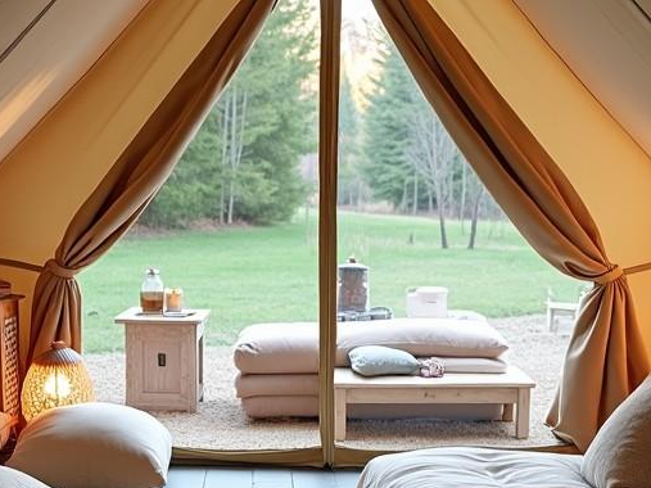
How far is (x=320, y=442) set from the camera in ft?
15.9

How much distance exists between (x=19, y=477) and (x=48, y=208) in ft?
5.42

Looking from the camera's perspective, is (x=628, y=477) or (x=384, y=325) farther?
(x=384, y=325)

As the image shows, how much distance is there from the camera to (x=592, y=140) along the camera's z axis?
4.86 metres

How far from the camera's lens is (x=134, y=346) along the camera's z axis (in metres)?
5.65

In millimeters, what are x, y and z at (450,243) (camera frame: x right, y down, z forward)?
(956, -1, 8621)

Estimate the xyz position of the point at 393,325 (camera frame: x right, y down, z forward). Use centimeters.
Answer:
(34, 41, 561)

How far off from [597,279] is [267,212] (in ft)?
13.1

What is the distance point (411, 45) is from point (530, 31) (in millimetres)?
551

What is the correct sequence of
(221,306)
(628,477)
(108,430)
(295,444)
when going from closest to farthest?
1. (628,477)
2. (108,430)
3. (295,444)
4. (221,306)

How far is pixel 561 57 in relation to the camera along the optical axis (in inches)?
187

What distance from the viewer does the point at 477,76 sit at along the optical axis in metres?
4.61

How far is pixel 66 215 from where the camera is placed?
4851 millimetres

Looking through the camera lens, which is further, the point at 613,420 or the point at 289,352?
the point at 289,352

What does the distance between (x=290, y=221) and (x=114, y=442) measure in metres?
4.39

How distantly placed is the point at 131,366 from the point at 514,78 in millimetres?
2409

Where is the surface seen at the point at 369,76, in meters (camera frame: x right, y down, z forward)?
(0.32, -1.21, 8.21)

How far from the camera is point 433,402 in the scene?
5.25m

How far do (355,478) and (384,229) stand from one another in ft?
13.7

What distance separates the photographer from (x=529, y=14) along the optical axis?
463 centimetres

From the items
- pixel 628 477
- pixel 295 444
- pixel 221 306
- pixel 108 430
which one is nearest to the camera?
pixel 628 477

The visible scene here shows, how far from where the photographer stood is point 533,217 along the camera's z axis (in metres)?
4.58

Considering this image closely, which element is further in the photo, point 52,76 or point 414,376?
point 414,376
